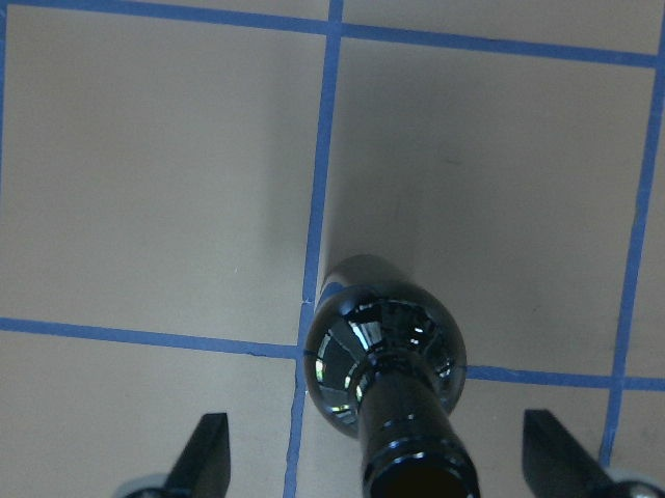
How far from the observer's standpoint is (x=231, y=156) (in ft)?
1.141

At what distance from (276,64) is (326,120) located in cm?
5.3

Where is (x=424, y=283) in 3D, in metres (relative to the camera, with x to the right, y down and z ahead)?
(0.065, 0.027, 0.359)

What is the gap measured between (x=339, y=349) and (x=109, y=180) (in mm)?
241

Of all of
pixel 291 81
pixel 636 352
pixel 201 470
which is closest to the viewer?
pixel 201 470

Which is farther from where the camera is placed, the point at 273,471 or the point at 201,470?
the point at 273,471

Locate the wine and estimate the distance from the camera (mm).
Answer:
(379, 348), 190 mm

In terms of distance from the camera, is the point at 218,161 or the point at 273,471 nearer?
the point at 218,161

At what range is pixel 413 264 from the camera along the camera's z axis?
14.06 inches

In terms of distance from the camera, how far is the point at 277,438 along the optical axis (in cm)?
36.8

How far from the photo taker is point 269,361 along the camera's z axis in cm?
36.3

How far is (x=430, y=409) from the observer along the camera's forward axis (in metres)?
0.149

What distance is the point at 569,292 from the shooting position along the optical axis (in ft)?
1.185

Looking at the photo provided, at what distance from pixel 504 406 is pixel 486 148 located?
19.6 cm

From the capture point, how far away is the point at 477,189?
353 millimetres

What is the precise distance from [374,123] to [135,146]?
0.568 ft

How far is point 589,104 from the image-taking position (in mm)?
348

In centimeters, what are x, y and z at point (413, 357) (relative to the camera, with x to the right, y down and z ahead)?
(2.9, 4.2, 18.4)
